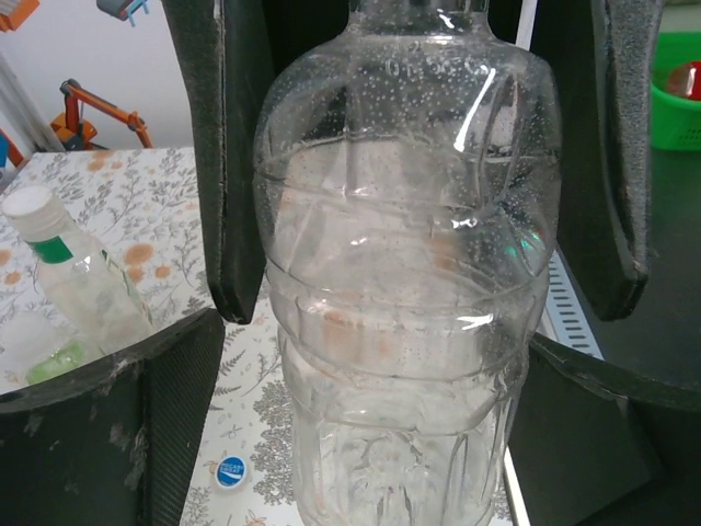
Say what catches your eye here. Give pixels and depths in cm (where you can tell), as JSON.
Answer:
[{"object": "round blue plastic cap", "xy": [230, 471], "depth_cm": 37.8}, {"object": "small see-through plastic bottle", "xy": [83, 290]}, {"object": "white cap", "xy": [30, 210], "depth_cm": 33.7}]

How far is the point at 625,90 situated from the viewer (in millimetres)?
72

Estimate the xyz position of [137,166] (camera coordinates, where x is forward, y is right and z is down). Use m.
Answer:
(0.725, -0.355, -0.166)

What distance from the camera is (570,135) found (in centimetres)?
8.3

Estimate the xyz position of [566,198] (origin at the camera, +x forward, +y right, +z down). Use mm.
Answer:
(86, 44, -13)

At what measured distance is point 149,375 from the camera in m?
0.094

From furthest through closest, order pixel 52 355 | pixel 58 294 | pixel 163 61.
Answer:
pixel 163 61 > pixel 58 294 > pixel 52 355

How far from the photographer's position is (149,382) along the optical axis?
0.094 metres

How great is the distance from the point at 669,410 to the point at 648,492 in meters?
0.016

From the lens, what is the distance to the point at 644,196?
0.233 feet

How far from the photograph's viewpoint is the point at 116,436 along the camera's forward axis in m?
0.082

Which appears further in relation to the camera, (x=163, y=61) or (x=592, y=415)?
(x=163, y=61)

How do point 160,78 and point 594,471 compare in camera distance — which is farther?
point 160,78

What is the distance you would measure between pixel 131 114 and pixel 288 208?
852 millimetres

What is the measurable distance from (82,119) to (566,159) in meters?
0.929

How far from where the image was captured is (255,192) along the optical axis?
8.5 cm

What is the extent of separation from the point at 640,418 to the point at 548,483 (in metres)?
0.040

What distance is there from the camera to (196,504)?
375 millimetres
